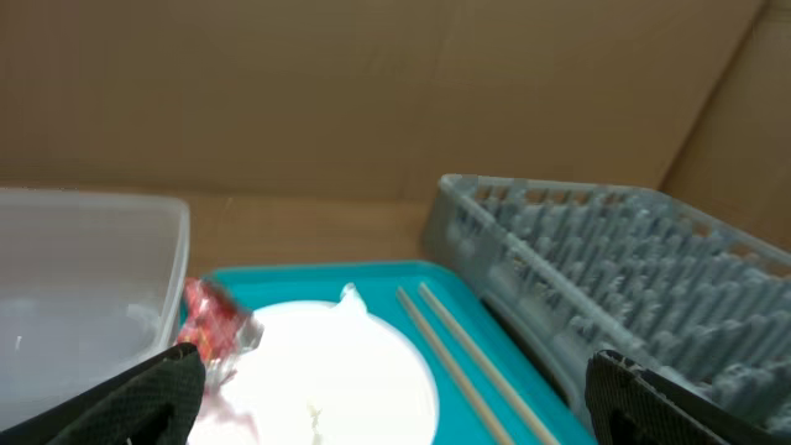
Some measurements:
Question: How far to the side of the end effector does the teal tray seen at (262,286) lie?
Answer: 139 millimeters to the left, roughly.

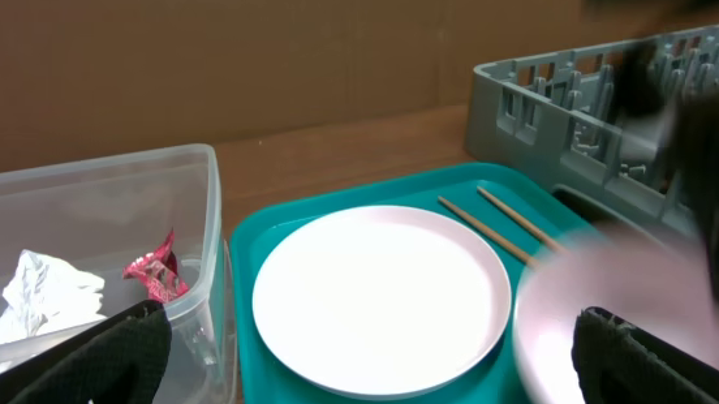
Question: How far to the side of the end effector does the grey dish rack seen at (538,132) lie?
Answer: 165 millimeters to the right, roughly.

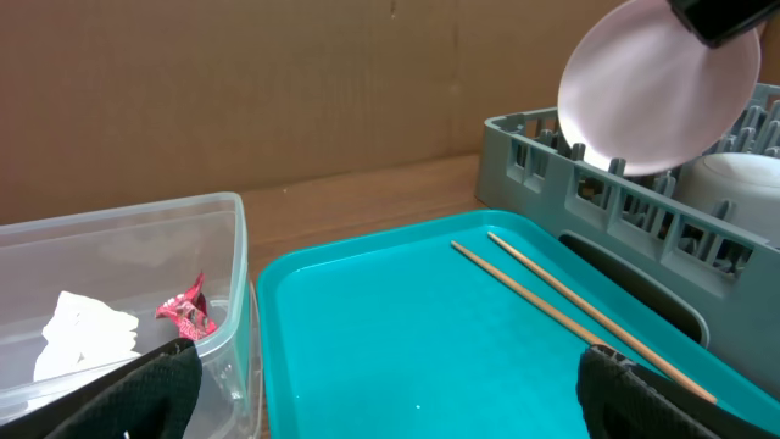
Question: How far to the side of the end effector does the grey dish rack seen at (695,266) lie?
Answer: 227 millimeters to the right, roughly.

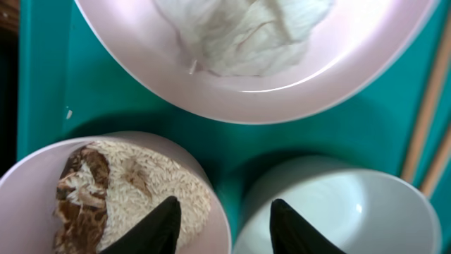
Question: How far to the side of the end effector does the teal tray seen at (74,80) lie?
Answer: 89 millimeters to the left, roughly.

